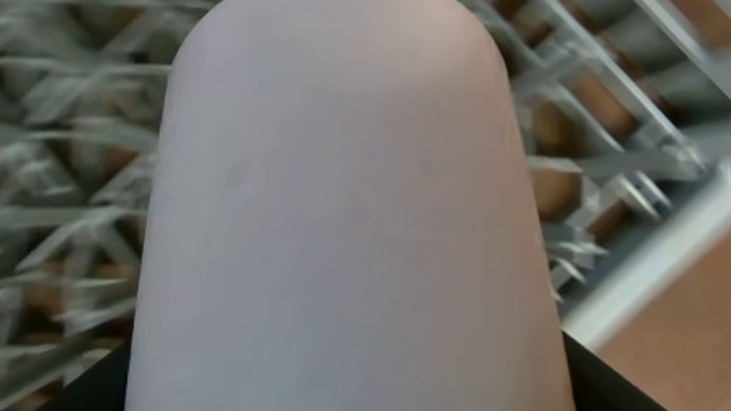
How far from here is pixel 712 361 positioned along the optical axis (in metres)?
0.292

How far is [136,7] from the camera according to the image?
0.269 meters

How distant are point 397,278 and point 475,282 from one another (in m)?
0.011

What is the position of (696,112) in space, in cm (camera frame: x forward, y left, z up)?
(27.5, -17.0, 4.8)

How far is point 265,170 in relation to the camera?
0.071 meters

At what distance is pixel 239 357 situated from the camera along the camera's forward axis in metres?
0.063

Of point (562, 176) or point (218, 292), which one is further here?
point (562, 176)

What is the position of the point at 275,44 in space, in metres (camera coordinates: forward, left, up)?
(0.078, 0.014, 0.025)

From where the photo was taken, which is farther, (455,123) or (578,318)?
(578,318)

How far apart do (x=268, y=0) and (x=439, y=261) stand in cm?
4.9

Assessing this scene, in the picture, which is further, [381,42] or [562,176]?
[562,176]

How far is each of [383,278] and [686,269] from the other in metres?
0.282

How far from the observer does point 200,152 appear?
0.077m

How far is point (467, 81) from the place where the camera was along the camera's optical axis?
84 millimetres

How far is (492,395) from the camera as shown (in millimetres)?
67

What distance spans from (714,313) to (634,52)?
14.6 centimetres

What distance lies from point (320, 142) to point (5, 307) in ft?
0.911

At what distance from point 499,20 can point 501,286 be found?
23.6 centimetres

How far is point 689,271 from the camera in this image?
291 millimetres

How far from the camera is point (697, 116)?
275 mm

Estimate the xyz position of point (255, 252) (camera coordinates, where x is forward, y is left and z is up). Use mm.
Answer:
(68, 14, -6)
